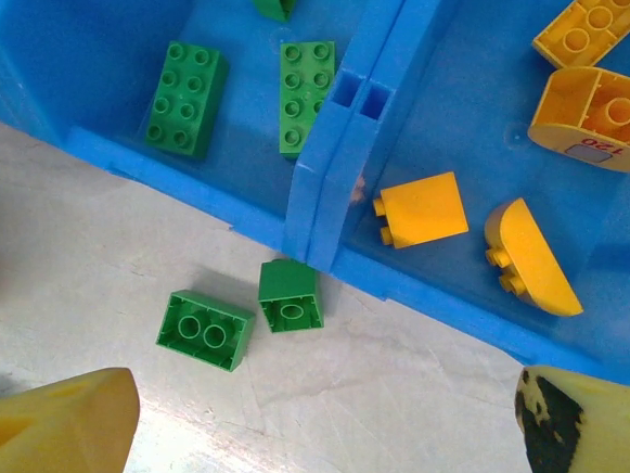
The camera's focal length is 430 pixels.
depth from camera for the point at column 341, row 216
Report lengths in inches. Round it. It's 6 in away.
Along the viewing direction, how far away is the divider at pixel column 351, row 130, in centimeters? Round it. It's 15 cm away.
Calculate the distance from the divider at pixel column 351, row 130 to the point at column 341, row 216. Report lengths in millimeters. That's roughly 33 mm.
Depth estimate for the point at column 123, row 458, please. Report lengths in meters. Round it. It's about 0.09 m away.
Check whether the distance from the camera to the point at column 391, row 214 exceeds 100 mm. yep
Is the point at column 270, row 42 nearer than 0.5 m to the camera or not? yep
